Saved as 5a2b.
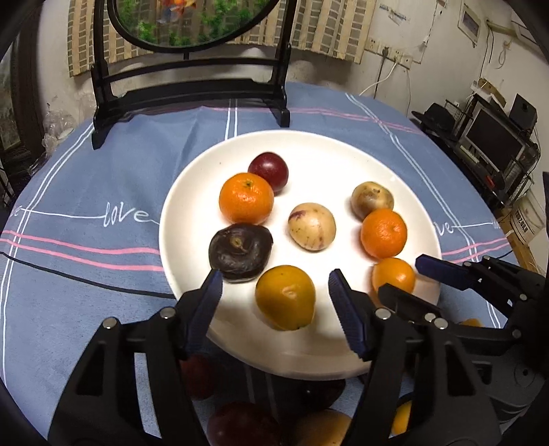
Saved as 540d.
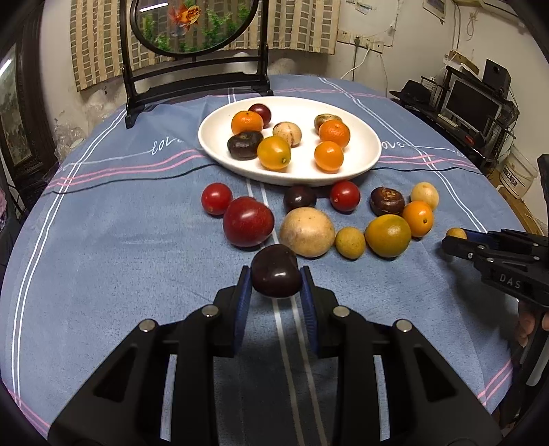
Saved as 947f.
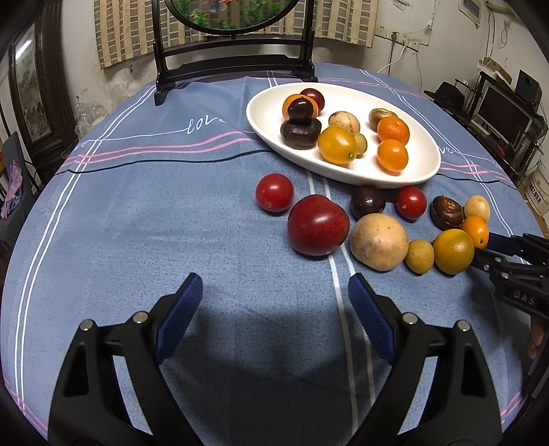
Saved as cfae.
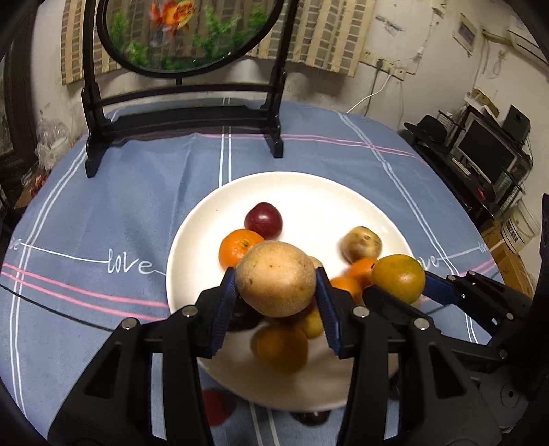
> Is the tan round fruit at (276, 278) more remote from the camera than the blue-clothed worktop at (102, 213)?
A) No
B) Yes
A
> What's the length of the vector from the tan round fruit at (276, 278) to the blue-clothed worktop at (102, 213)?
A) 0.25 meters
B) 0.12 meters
A
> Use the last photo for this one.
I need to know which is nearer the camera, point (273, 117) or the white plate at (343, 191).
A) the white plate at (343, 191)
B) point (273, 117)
A
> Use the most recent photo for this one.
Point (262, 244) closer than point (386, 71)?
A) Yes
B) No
A
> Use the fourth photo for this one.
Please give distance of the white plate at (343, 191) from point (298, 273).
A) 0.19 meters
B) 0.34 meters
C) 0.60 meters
A
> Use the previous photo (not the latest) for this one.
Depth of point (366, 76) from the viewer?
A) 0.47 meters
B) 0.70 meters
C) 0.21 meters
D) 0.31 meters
A
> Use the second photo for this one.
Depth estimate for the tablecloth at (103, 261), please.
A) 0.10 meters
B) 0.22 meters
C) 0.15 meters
C
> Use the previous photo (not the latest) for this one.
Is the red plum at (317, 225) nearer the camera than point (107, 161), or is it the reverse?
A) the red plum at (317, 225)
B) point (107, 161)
A
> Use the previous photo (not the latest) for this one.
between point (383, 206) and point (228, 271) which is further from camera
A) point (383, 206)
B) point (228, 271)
A
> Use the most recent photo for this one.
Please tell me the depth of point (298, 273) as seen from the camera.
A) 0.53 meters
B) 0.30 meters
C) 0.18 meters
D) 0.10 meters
D
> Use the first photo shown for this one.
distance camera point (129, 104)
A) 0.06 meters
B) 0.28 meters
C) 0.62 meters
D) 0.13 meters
B
